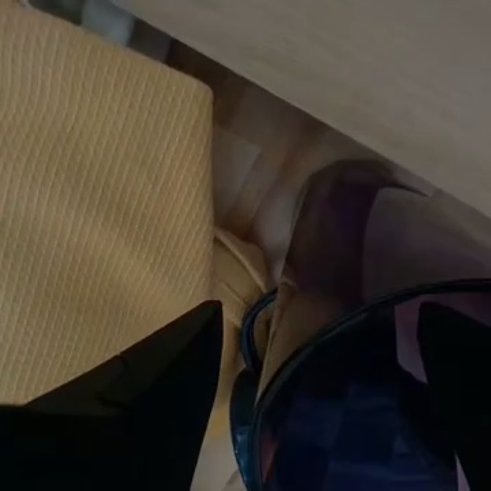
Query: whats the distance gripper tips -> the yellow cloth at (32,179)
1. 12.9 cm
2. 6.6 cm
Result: 1
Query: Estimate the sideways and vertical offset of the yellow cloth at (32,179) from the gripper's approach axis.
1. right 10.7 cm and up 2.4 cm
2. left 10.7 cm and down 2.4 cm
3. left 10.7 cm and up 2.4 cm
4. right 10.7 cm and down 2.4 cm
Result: 3
